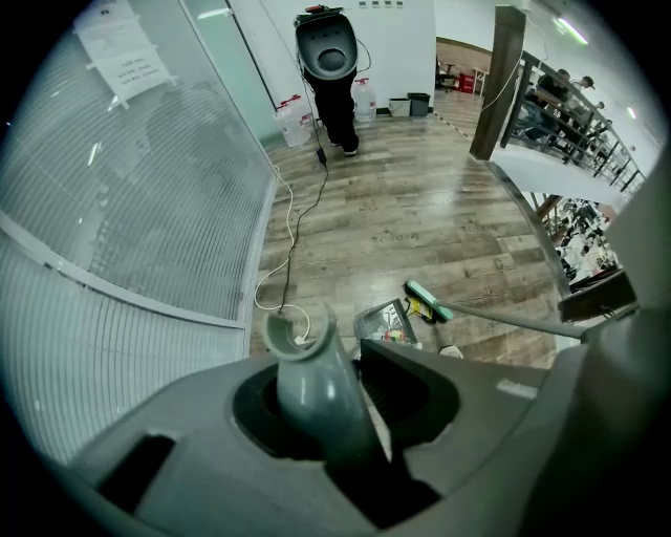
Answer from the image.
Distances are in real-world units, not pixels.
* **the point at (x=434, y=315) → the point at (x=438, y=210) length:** 26.9 inches
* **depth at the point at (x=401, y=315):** 28.8 inches
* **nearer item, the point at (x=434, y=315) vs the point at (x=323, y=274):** The point at (x=434, y=315)
